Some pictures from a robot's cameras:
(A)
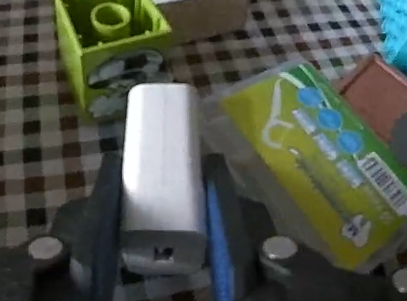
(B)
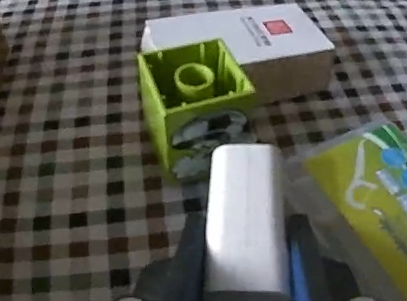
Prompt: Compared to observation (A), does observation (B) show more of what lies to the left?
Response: yes

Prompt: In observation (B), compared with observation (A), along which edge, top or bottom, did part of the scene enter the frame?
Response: top

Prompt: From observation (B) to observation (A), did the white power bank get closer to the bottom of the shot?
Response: no

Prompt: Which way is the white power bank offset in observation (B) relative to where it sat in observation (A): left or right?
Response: right

